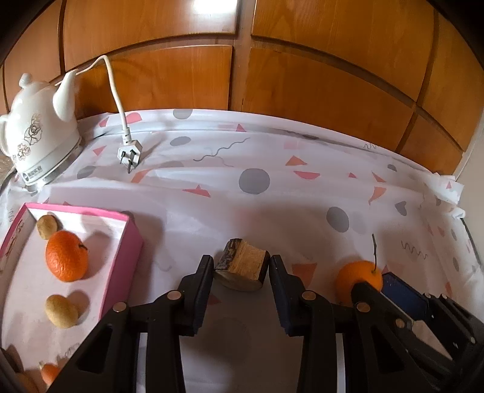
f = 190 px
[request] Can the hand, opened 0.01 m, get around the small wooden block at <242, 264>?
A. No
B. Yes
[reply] A
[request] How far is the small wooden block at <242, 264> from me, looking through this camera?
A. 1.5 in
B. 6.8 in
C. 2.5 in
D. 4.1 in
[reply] D
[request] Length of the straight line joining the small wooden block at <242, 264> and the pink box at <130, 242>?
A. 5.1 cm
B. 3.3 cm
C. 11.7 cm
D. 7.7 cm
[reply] D
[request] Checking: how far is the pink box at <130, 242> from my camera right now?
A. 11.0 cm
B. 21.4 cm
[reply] A
